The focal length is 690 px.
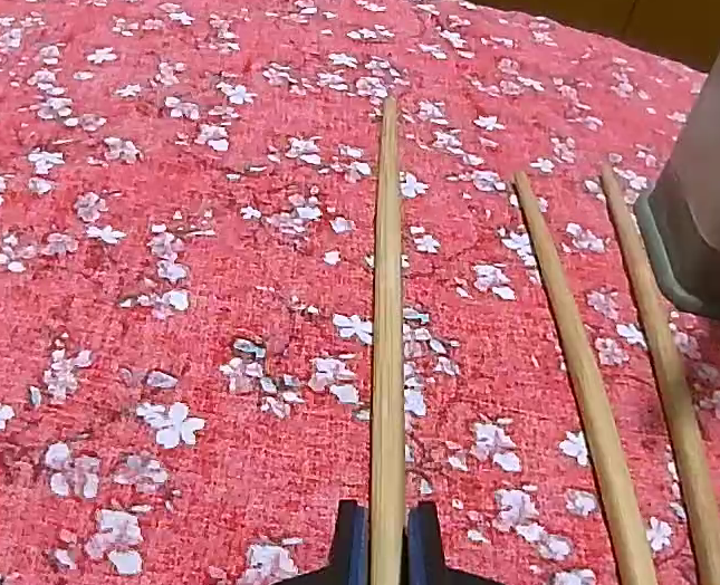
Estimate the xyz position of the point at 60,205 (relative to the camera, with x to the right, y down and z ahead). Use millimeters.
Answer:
(-82, -25, 175)

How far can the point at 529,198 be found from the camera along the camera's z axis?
206mm

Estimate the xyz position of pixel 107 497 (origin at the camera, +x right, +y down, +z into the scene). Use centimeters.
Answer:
(-4.9, 3.8, 12.2)

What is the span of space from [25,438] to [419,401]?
0.085 metres

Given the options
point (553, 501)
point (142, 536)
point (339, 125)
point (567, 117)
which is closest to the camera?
point (142, 536)

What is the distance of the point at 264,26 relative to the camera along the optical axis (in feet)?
0.869

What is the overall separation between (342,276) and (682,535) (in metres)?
0.104

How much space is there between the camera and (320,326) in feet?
0.528

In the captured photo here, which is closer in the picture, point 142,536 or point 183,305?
point 142,536

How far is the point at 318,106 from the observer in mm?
228

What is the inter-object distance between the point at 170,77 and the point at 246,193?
0.232 feet

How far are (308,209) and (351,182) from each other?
19mm

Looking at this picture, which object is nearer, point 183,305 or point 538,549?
point 538,549

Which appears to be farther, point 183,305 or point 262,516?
point 183,305

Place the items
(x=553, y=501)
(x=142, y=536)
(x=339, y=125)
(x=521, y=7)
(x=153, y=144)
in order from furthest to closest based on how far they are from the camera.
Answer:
1. (x=521, y=7)
2. (x=339, y=125)
3. (x=153, y=144)
4. (x=553, y=501)
5. (x=142, y=536)

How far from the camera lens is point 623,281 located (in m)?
0.194

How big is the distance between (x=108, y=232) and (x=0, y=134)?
0.064 m

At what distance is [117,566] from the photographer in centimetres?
11.3

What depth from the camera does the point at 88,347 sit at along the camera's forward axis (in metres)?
0.145

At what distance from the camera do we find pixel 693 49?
132.0 cm

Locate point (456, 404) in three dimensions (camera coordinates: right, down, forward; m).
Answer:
(0.022, 0.025, 0.152)

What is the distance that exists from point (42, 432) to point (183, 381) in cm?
3.2

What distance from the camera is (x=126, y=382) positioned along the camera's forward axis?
0.462 ft
